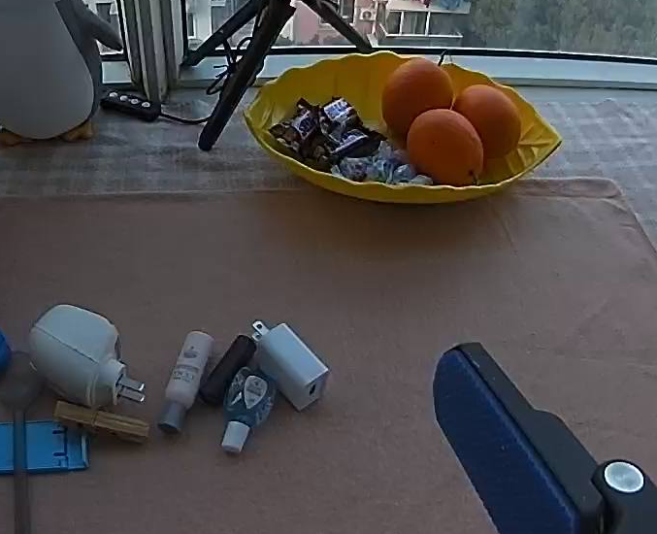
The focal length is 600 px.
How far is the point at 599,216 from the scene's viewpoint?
556 mm

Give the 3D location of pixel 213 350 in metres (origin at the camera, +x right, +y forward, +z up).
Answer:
(-0.079, 0.419, -0.060)

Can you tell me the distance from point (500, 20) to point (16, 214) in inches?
23.76

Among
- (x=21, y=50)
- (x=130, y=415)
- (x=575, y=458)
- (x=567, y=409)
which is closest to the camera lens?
(x=575, y=458)

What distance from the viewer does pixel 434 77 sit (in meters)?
0.565

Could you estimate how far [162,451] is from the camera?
36.2 cm

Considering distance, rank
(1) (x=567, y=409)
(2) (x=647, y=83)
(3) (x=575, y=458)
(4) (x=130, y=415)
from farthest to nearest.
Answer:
(2) (x=647, y=83)
(1) (x=567, y=409)
(4) (x=130, y=415)
(3) (x=575, y=458)

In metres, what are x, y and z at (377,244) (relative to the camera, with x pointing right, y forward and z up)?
(0.041, 0.505, 0.018)

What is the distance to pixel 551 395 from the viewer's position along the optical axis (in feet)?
1.379

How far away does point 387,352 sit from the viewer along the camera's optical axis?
43.4cm

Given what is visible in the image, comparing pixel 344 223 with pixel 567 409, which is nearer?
pixel 567 409

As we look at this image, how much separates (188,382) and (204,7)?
1.425ft

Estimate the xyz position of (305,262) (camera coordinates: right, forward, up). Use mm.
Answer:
(-19, 485, 4)

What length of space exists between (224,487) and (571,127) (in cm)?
55.3

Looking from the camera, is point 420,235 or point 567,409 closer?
point 567,409

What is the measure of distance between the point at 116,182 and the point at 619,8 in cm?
68.4

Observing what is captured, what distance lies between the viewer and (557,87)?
722 millimetres

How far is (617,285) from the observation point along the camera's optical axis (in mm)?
497

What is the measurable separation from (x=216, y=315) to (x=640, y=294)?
0.371 meters

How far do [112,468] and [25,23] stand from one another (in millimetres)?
394

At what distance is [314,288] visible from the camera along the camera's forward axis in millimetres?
468

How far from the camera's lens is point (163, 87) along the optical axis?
0.615 meters

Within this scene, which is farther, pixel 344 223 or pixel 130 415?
pixel 344 223
